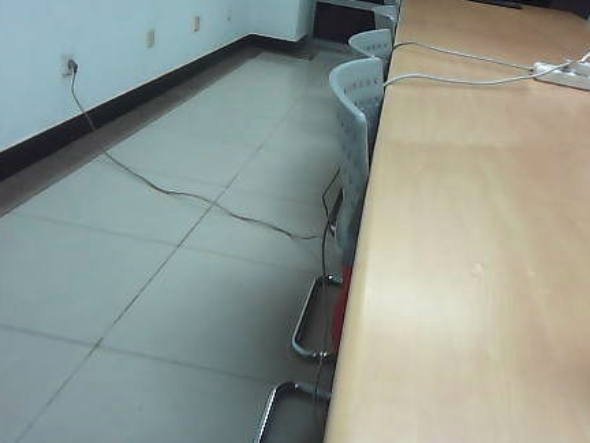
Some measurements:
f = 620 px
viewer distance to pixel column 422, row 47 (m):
1.9
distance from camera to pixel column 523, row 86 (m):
1.5
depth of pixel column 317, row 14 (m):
6.7
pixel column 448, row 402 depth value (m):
0.4
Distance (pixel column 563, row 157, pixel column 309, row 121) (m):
3.0
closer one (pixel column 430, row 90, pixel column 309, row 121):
pixel column 430, row 90
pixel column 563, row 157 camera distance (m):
1.0
